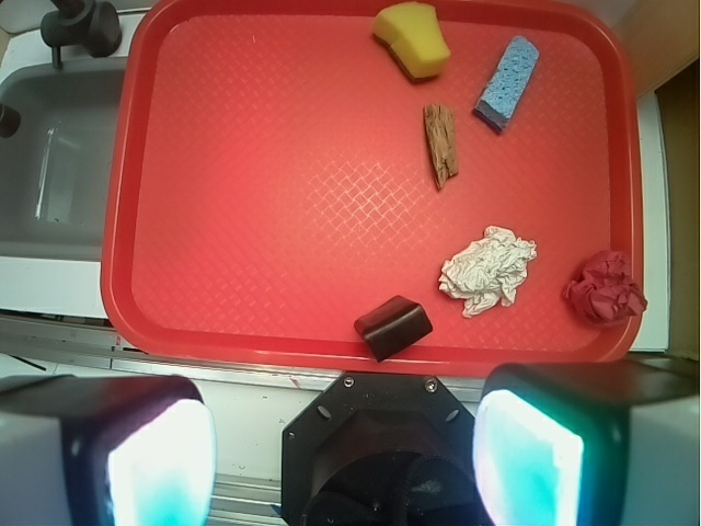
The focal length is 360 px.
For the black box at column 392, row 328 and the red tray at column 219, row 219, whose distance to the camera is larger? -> the red tray
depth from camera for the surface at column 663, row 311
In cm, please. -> 27.6 cm
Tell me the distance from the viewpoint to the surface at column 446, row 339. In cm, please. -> 27.6 cm
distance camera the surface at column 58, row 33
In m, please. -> 0.282 m
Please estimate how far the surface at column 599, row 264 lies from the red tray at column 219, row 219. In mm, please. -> 283 mm
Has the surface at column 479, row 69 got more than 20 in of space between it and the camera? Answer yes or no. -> no
